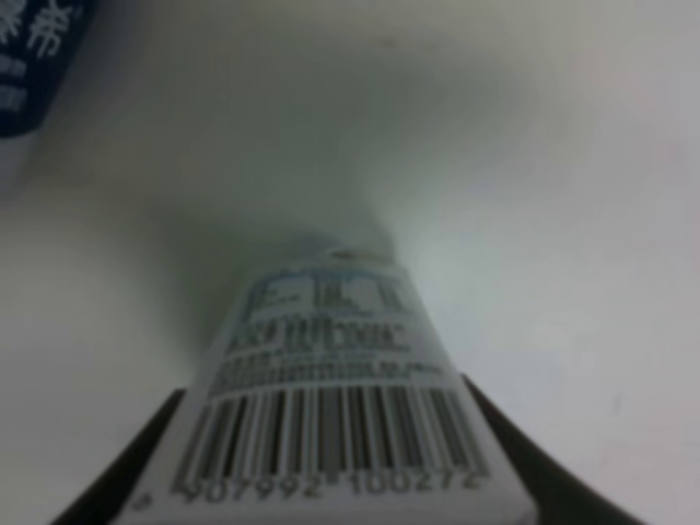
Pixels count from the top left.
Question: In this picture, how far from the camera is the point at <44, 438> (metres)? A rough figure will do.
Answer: 0.20 metres

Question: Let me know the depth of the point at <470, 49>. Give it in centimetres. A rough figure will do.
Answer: 17 centimetres

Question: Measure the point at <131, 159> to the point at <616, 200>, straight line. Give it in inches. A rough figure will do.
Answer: 5 inches

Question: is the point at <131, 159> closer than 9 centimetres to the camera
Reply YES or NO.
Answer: NO

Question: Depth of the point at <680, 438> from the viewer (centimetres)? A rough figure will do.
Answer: 20 centimetres

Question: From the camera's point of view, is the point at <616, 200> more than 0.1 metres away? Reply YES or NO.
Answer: YES

